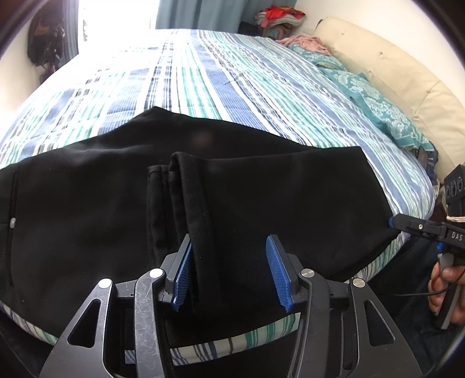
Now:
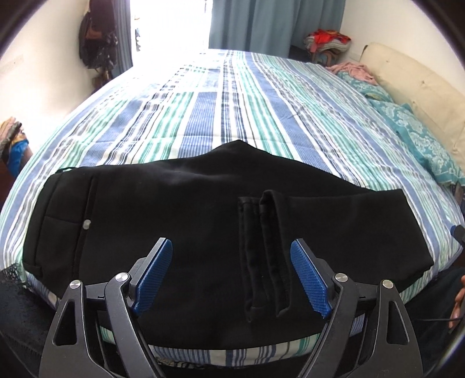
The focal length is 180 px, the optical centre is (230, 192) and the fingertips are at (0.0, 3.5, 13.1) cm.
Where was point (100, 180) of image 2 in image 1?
[20, 174]
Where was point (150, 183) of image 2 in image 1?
[59, 166]
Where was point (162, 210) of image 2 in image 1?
[70, 193]
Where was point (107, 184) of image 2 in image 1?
[25, 177]
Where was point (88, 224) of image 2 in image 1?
[13, 223]
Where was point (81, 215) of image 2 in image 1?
[8, 215]
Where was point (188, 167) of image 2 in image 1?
[101, 144]
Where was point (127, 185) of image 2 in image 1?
[40, 174]
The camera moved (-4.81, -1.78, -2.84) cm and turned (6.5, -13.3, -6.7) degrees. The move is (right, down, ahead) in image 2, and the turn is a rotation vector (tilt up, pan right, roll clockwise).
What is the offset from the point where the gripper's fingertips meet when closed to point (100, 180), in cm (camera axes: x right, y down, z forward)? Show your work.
Same point in image 1: (20, 174)
Lens distortion: too large to triangulate
Depth ~ 17.2 cm
Right of the camera ~ -15.3 cm
Down from the camera ~ -1.5 cm
Offset = (right, down, depth) - fingertips = (-15.3, -1.5, 17.2) - (0.0, 3.5, 13.1) = (-15.3, -5.0, 4.1) cm
Between the fingers? no
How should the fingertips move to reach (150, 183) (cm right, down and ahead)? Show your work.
Same point in image 1: (59, 166)
Lens distortion: too large to triangulate
Depth ~ 19.3 cm
Right of the camera ~ -9.1 cm
Down from the camera ~ -1.1 cm
Offset = (right, down, depth) - fingertips = (-9.1, -1.1, 19.3) - (0.0, 3.5, 13.1) = (-9.1, -4.6, 6.2) cm
Between the fingers? no
